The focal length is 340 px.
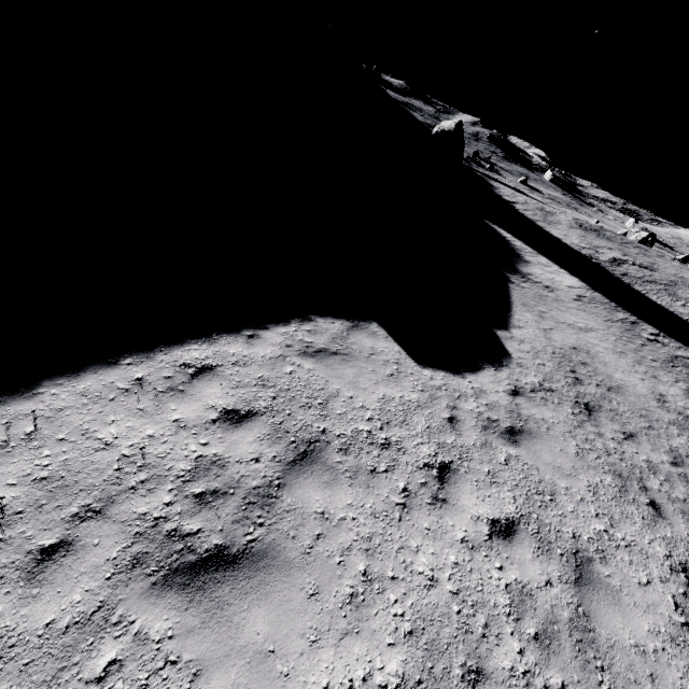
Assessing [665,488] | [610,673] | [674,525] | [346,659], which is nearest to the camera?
[346,659]

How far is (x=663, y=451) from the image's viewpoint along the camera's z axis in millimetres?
8328

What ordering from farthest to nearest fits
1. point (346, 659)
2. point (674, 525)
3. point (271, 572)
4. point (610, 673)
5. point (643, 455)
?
point (643, 455) → point (674, 525) → point (610, 673) → point (271, 572) → point (346, 659)

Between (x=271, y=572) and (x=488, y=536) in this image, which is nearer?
(x=271, y=572)

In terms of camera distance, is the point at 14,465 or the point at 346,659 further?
the point at 14,465

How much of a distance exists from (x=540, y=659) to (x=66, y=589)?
15.6 feet

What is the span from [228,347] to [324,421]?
7.27 ft

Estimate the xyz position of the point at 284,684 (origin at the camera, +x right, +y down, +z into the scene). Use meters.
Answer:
(-0.51, 2.90, 2.94)

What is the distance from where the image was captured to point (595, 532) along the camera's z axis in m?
5.45

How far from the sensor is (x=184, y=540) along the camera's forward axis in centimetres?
355

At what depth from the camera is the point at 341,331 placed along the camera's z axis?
7.86 m

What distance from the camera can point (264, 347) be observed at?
647cm

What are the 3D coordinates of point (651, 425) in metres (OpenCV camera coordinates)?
(8.20, 2.17, 9.20)

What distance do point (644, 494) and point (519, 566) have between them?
414cm

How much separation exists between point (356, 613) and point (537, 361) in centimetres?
883

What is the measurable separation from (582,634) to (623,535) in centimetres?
232

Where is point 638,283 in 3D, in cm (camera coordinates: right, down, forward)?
(1784, -369, 2088)

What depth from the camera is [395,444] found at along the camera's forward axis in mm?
5559

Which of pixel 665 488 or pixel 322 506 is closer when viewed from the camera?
pixel 322 506

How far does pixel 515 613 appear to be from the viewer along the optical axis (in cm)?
401

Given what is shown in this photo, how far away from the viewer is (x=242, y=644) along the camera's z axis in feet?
10.0

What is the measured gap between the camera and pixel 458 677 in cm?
333

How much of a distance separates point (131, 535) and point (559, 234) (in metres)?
29.6
